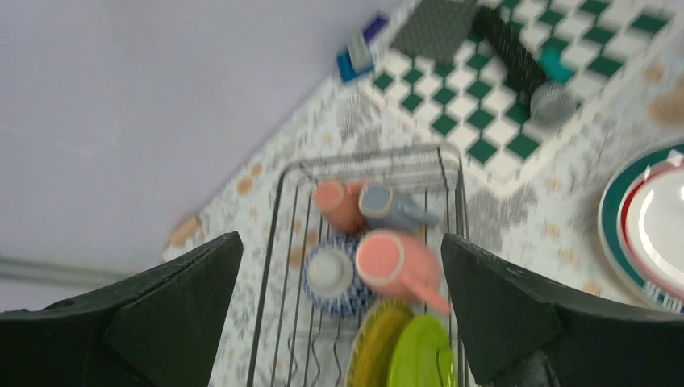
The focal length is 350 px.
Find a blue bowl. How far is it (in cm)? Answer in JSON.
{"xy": [338, 293], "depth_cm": 44.2}
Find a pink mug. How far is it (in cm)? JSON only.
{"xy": [398, 264], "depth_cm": 36.1}
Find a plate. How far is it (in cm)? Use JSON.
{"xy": [421, 367], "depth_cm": 34.8}
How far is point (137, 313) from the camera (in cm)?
7.5
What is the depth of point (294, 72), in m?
0.636
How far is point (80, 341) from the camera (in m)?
0.059
